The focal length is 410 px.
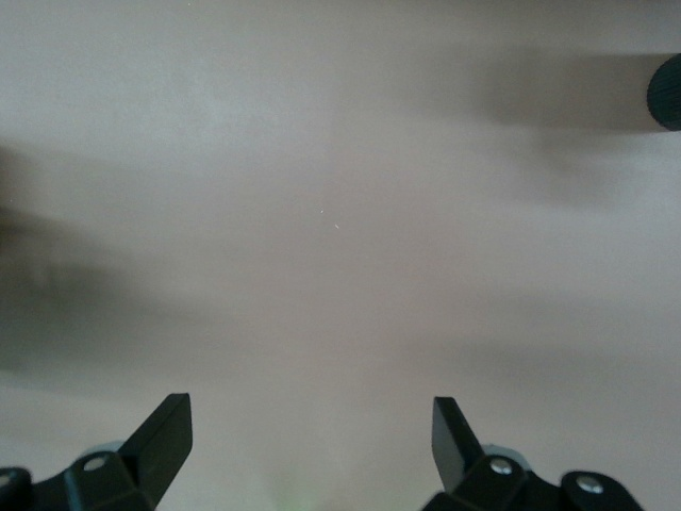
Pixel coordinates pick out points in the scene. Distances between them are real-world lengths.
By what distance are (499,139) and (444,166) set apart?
0.266 feet

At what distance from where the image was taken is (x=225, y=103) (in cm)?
57.5

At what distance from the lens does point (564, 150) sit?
1.814 ft

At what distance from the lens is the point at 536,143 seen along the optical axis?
554mm

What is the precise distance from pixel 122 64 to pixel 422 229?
1.586 ft

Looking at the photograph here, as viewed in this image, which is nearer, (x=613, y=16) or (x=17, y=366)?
(x=613, y=16)

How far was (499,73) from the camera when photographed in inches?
21.31

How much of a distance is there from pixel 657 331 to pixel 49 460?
3.274 feet

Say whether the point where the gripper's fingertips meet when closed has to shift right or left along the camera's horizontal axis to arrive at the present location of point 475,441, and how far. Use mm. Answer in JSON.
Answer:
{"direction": "right", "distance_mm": 49}

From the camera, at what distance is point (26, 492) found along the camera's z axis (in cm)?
10.2

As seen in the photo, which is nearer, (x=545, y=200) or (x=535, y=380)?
(x=545, y=200)

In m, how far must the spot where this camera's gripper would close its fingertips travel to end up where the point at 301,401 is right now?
0.518

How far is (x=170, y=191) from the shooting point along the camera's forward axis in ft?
1.979

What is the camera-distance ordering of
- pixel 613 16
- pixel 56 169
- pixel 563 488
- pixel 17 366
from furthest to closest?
pixel 17 366
pixel 56 169
pixel 613 16
pixel 563 488

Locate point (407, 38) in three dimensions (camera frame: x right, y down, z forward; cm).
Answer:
(8.5, -28.9, 54.2)

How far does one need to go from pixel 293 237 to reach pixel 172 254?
18.7 centimetres

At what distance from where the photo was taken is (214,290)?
2.055 feet

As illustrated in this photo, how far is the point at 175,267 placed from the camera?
2.049ft

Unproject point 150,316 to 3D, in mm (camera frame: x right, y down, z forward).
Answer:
(-302, 93, 642)

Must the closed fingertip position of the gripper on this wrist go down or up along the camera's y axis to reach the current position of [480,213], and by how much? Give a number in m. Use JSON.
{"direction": "up", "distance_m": 0.121}

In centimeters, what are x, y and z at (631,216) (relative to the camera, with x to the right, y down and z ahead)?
(39.8, -5.6, 56.2)

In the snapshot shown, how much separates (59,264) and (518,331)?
0.710m

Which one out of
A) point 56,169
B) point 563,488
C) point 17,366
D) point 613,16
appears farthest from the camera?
point 17,366

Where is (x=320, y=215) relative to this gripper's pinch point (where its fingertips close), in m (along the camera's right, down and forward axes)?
(-0.021, -0.120, 0.430)

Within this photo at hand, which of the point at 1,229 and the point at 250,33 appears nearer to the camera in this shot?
the point at 250,33

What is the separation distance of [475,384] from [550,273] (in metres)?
0.200

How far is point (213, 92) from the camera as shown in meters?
0.573
